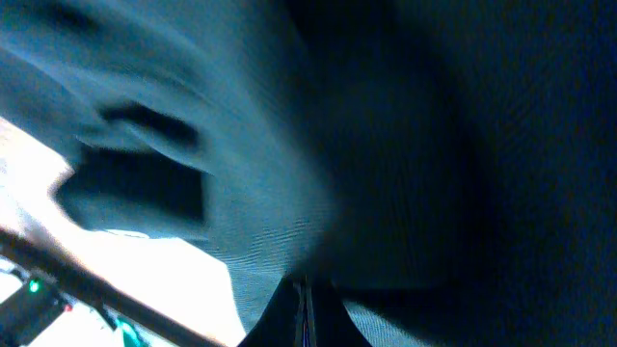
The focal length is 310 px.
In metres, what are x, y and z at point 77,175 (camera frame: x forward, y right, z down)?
(0.148, -0.109, 0.002)

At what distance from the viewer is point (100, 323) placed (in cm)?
39.6

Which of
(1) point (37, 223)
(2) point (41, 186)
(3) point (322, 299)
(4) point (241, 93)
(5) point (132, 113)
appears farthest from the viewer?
(1) point (37, 223)

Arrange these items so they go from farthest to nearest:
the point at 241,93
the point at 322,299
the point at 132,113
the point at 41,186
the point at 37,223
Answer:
the point at 37,223 → the point at 41,186 → the point at 132,113 → the point at 241,93 → the point at 322,299

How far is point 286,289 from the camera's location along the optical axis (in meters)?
0.074

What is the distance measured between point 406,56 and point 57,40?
0.119 metres

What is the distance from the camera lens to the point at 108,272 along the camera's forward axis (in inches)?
13.79

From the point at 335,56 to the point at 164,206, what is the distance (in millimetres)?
101

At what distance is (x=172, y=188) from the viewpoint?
0.144 metres

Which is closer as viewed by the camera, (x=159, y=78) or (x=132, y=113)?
(x=159, y=78)

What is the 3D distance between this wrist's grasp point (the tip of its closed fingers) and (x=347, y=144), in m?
0.045

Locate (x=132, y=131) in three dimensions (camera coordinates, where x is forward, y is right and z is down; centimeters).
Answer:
(14.1, -7.9, -1.8)

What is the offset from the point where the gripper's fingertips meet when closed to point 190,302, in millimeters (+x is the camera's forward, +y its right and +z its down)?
(195, -107, 86)

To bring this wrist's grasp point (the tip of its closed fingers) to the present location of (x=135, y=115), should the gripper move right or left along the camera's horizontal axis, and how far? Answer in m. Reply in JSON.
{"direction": "left", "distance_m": 0.075}

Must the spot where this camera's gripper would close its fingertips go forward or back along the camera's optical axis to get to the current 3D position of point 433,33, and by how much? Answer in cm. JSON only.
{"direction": "back", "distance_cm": 1.8}

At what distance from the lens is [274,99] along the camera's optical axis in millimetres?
89

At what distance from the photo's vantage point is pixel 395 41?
0.081m

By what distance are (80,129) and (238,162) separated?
0.365ft

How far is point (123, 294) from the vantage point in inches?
14.89

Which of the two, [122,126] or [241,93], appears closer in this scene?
[241,93]

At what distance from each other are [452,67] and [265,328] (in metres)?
0.074

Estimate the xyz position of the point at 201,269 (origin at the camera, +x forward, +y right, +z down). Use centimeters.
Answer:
(23.6, -7.8, 7.4)

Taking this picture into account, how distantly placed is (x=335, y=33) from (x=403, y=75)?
0.071 feet

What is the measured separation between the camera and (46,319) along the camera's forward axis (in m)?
0.398

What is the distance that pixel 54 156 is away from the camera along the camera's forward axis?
23.0 centimetres

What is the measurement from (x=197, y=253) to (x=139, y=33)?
0.531 feet
